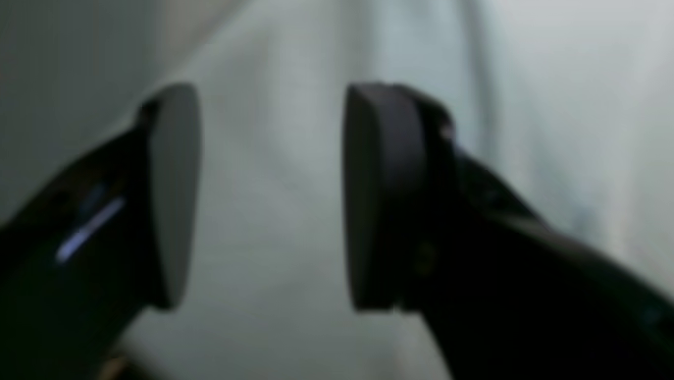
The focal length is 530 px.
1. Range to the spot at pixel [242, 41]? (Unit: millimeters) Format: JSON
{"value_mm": 281}
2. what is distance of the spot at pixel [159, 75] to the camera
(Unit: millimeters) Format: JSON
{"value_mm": 257}
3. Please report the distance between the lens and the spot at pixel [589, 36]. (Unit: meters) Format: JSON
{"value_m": 0.397}
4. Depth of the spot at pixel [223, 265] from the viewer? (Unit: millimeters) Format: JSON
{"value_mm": 252}
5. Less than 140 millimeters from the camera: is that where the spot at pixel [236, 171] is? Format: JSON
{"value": false}
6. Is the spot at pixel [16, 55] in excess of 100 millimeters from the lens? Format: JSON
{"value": true}
